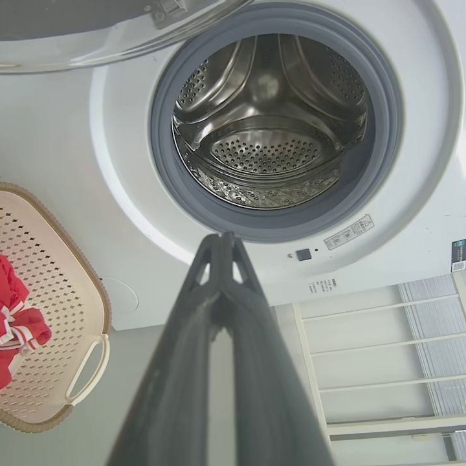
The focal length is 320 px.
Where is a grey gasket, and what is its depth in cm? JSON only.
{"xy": [162, 129], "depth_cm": 45.7}
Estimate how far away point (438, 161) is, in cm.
42.7
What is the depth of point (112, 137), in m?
0.472
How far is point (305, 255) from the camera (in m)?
0.557
